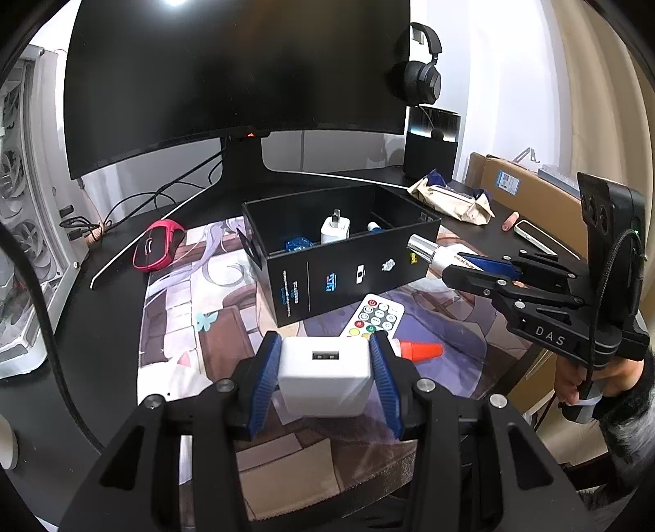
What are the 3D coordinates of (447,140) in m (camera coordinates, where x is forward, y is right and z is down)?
(0.499, 0.295, -0.320)

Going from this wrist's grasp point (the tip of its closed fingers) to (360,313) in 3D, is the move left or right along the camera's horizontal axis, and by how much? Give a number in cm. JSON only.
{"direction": "right", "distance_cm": 3.0}

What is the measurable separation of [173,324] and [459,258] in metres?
0.26

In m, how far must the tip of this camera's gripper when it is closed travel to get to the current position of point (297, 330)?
0.09

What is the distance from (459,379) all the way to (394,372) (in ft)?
0.41

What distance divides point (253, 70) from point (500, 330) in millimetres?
452

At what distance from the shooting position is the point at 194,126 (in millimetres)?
276

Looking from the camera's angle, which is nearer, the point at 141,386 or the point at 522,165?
the point at 141,386

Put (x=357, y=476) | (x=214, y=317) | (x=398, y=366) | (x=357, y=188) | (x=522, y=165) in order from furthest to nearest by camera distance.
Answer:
(x=522, y=165), (x=357, y=188), (x=214, y=317), (x=357, y=476), (x=398, y=366)

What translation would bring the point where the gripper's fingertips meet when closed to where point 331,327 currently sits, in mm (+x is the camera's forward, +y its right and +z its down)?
(84, 5, 13)

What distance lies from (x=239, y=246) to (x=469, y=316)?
0.944ft

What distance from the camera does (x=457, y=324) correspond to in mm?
213

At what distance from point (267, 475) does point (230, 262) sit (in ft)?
0.78

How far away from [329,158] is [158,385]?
61.3cm

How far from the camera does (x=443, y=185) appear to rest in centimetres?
47.7

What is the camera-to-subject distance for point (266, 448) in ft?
0.42

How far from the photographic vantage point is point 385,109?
392 mm

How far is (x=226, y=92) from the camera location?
0.27 metres

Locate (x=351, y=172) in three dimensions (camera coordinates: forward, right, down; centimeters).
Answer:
(61.4, 6.6, -25.9)

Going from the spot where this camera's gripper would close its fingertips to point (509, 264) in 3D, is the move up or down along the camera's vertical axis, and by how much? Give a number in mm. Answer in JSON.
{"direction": "up", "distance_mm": 41}

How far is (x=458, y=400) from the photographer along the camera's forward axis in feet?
0.23

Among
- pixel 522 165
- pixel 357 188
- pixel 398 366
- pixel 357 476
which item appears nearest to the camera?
pixel 398 366

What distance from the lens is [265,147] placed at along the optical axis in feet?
1.66

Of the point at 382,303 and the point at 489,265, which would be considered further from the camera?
the point at 382,303

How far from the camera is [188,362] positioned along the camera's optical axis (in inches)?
6.95

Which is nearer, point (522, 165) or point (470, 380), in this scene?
point (470, 380)

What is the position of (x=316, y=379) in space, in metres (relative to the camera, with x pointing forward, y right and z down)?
(0.105, -0.004, 0.048)
